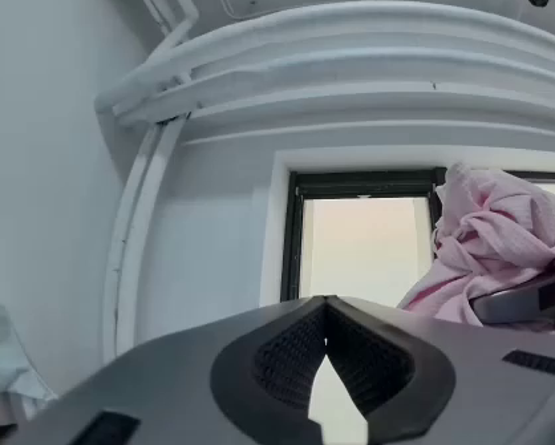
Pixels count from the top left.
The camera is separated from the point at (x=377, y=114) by 875 mm.
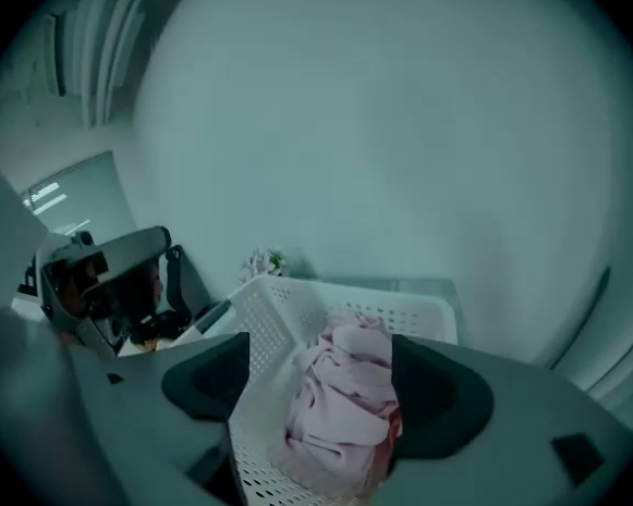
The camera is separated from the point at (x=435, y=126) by 280 mm.
